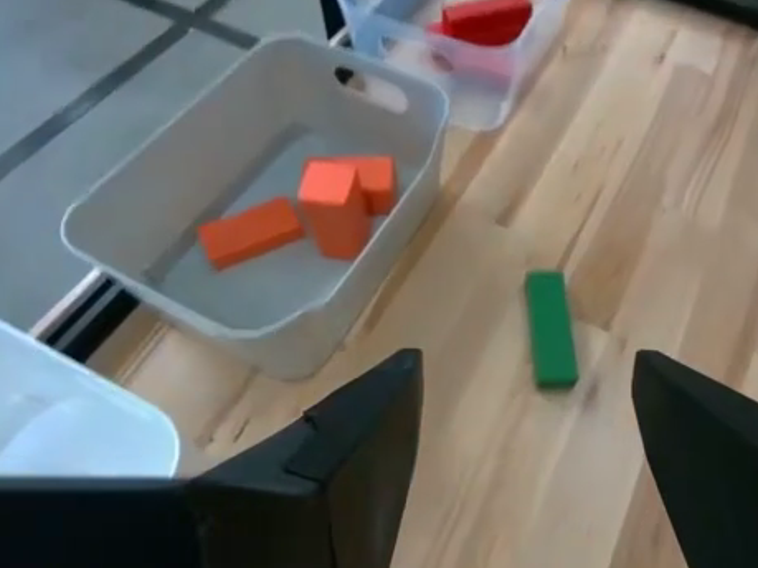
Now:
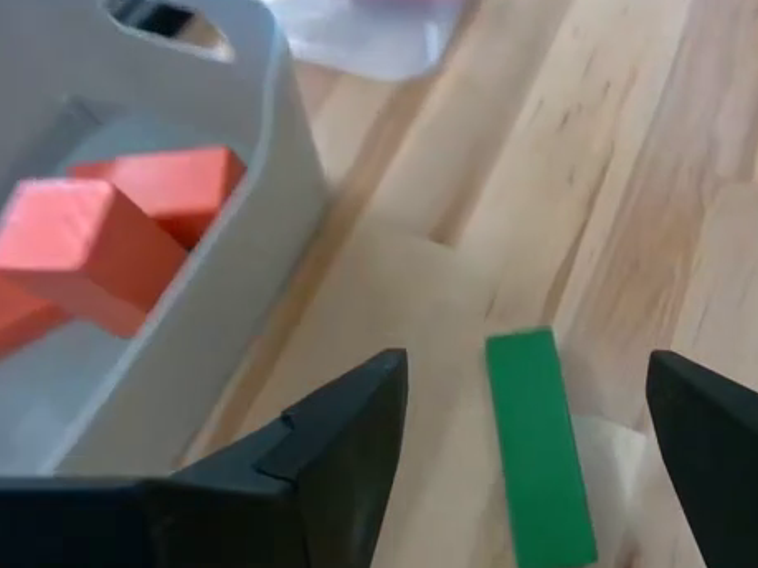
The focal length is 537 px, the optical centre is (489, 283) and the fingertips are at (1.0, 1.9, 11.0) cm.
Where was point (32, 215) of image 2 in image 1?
[318, 176]
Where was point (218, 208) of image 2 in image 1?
[393, 191]
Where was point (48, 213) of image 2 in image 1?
[326, 176]
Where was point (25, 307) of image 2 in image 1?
[291, 225]
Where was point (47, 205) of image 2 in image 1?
[325, 172]
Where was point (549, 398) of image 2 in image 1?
[559, 305]
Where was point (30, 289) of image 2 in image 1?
[299, 215]
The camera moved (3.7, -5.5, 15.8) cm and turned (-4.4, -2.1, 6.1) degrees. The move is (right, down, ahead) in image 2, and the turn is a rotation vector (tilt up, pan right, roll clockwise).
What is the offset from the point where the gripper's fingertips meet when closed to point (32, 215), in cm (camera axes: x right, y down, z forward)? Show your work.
In image 1: (318, 176)
Lens distortion: small
Corrected for the turn = (318, 176) rotated by (4.4, 2.1, -6.1) degrees = (324, 152)
Shift in x = 324 - 32 = 292 px
Pixels from centre = 324 - 489 = -165 px
Depth = (focal length * move right - pixels from centre * move ahead) / shift = (537 * 3.7 - (-165) * 15.8) / 292 = (1986.9 - (-2607)) / 292 = 4593.9 / 292 = 15.7 cm
Right of the camera ~ -13.6 cm
Down from the camera ~ -2.0 cm
Offset = (right, down, depth) - fingertips = (-13.6, -2.0, 15.7) - (1.0, 1.9, 11.0) = (-14.6, -3.9, 4.7) cm
If I closed now, would that point be between the fingertips? no
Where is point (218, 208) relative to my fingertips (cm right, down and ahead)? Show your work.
In image 1: (393, 191)
Lens distortion: small
Corrected for the turn = (393, 191) rotated by (4.4, 2.1, -6.1) degrees = (400, 159)
Shift in x = 400 - 218 = 182 px
Pixels from centre = 400 - 489 = -89 px
Depth = (focal length * move right - pixels from centre * move ahead) / shift = (537 * 3.7 - (-89) * 15.8) / 182 = (1986.9 - (-1406.2)) / 182 = 3393.1 / 182 = 18.6 cm
Right of the camera = (x - centre x) * depth / focal length = (218 - 489) * 18.6 / 537 = -9.4 cm
Down from the camera = (y - centre y) * depth / focal length = (208 - 283) * 18.6 / 537 = -2.6 cm
Offset = (right, down, depth) - fingertips = (-9.4, -2.6, 18.6) - (1.0, 1.9, 11.0) = (-10.4, -4.5, 7.6) cm
If I closed now, would that point be between the fingertips? no
